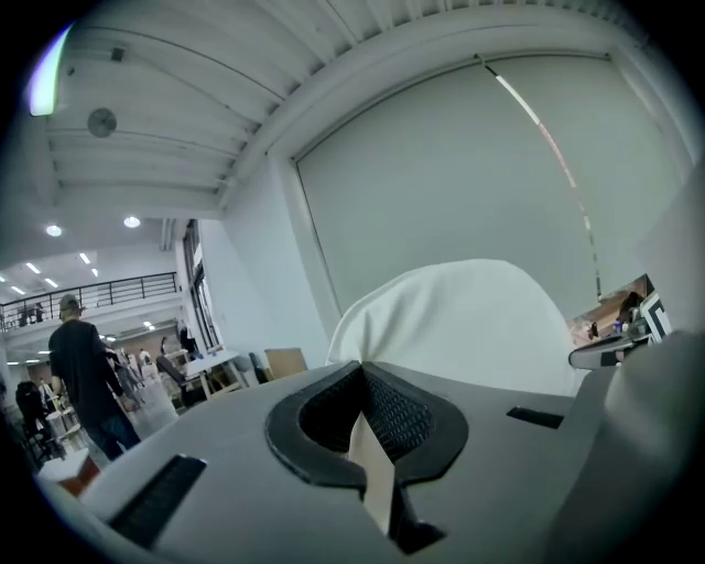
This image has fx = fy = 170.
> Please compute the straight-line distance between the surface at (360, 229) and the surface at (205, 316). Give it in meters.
roughly 4.875 meters
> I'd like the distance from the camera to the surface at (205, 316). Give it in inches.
136.3 inches or so.
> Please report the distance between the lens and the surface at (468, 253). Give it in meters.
Close to 0.775 meters.
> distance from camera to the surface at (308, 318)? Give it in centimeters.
111.1 centimeters, roughly.
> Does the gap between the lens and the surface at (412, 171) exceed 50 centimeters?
Yes.
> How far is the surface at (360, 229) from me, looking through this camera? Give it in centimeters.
Its depth is about 104.5 centimeters.
